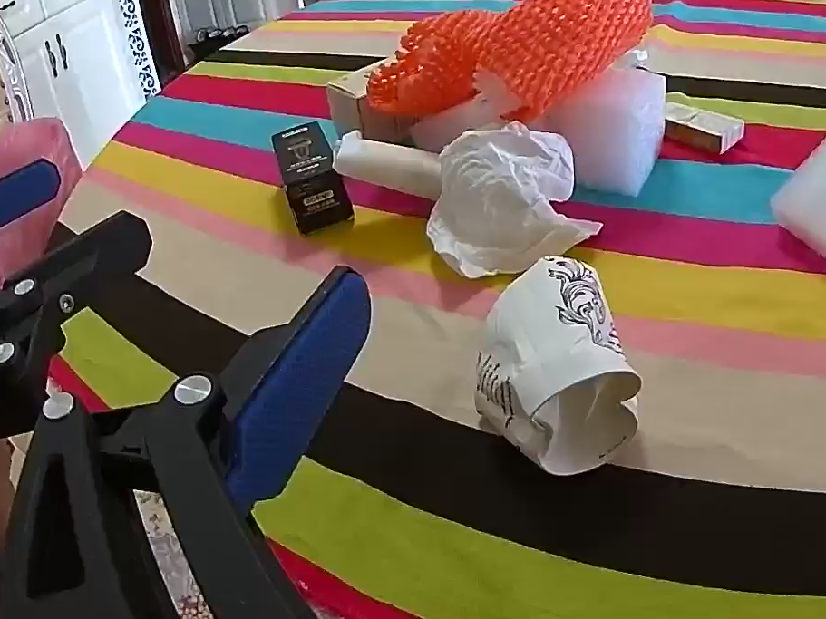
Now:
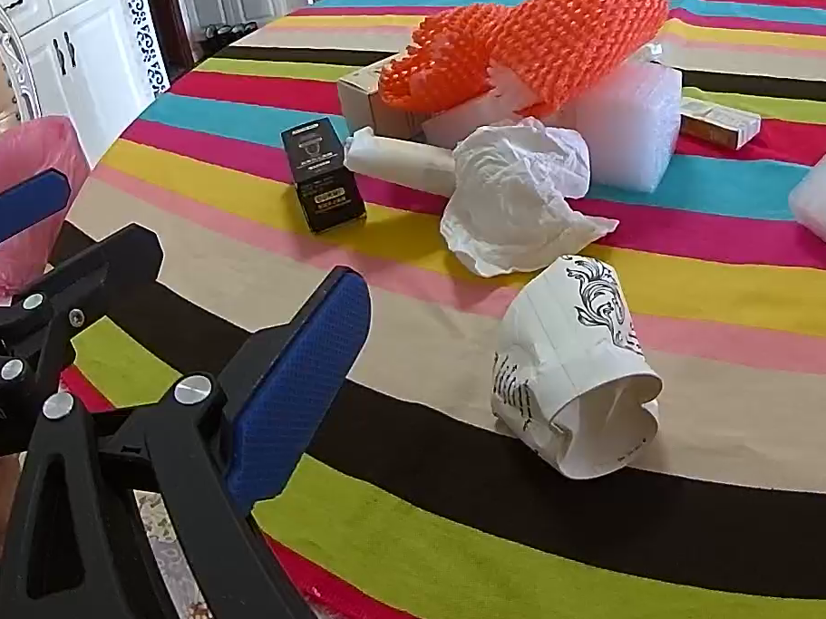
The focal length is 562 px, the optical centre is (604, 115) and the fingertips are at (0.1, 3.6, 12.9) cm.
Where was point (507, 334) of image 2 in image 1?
[490, 334]
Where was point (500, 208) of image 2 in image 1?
[484, 211]
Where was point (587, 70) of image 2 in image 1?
[571, 75]
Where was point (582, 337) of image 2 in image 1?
[562, 336]
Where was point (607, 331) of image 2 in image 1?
[586, 330]
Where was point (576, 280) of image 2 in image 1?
[557, 280]
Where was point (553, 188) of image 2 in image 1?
[537, 192]
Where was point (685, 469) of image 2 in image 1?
[665, 466]
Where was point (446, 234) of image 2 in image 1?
[432, 236]
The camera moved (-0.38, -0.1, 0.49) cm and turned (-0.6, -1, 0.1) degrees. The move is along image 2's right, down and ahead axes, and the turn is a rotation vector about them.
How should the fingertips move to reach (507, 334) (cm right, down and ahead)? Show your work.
Same point in image 1: (490, 334)
Lens distortion: too large to triangulate
Depth ≈ 19.9 cm
Right of the camera ≈ -3.7 cm
Down from the camera ≈ 8.3 cm
From the fingertips = (right, down, depth) - fingertips = (-3.7, 8.3, 19.9) - (0.1, 3.6, 12.9) = (-3.8, 4.7, 7.0) cm
Is that point where the fingertips would close? no
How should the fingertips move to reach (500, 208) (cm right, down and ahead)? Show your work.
Same point in image 1: (484, 211)
Lens distortion: small
Without the rotation = (484, 211) rotated by (0.6, 1, -0.1) degrees = (495, 205)
Parallax in x = 495 - 500 = -5 px, too small to triangulate
Depth ≈ 28.7 cm
Right of the camera ≈ -5.5 cm
Down from the camera ≈ 4.9 cm
From the fingertips = (right, down, depth) - fingertips = (-5.5, 4.9, 28.7) - (0.1, 3.6, 12.9) = (-5.6, 1.3, 15.8) cm
Is that point where the fingertips would close? no
